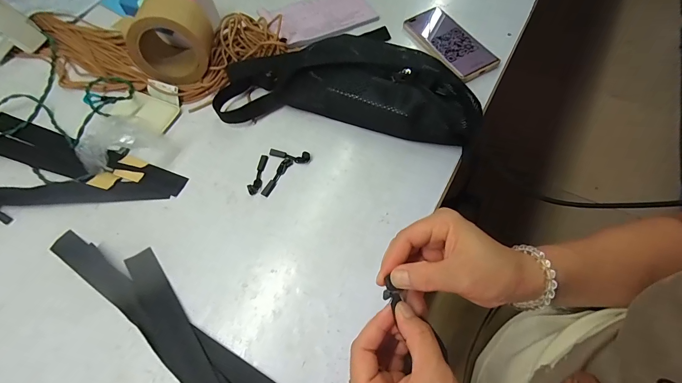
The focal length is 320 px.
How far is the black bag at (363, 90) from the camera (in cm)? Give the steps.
Edge pixels: (225, 71), (476, 97)
True size ≈ 36.3 cm
Size in the image = √((476 − 225)² + (97 − 71)²) = 252 px
Distance from the camera = focal length × true size / size in the image = 320 × 36.3 / 252 = 46.1 cm
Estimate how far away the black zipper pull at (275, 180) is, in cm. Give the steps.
Edge pixels: (289, 159), (262, 195)
True size ≈ 6.1 cm
Size in the image = √((289 − 262)² + (195 − 159)²) = 45 px
Distance from the camera = focal length × true size / size in the image = 320 × 6.1 / 45 = 43.4 cm
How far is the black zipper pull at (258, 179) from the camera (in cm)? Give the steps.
Edge pixels: (268, 156), (250, 194)
True size ≈ 5.8 cm
Size in the image = √((268 − 250)² + (194 − 156)²) = 42 px
Distance from the camera = focal length × true size / size in the image = 320 × 5.8 / 42 = 44.2 cm
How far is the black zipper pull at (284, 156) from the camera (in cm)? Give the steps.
Edge pixels: (269, 154), (311, 158)
True size ≈ 5.8 cm
Size in the image = √((311 − 269)² + (158 − 154)²) = 42 px
Distance from the camera = focal length × true size / size in the image = 320 × 5.8 / 42 = 44.2 cm
